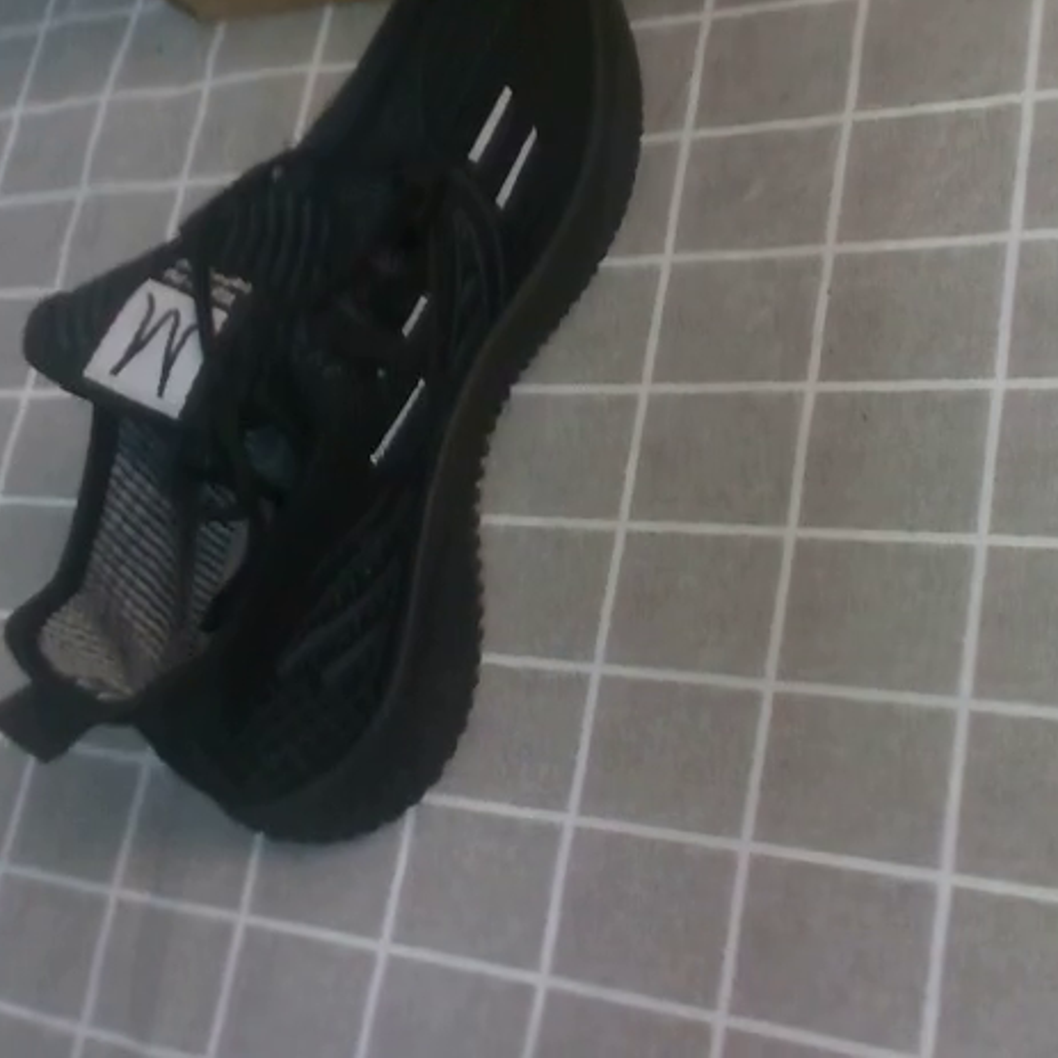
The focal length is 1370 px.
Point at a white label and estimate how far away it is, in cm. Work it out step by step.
Location: (147, 359)
Edges: (129, 399), (179, 292)
Size in pixels = sqrt((179 - 129)^2 + (399 - 292)^2) = 118 px
Physical size ≈ 3.2 cm
Distance from the camera = focal length * physical size / size in pixels = 1370 * 3.2 / 118 = 37.2 cm
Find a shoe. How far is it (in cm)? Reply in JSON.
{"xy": [300, 371], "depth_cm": 37.4}
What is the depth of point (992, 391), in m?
0.335
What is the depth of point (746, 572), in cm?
34.8
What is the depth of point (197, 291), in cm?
37.1
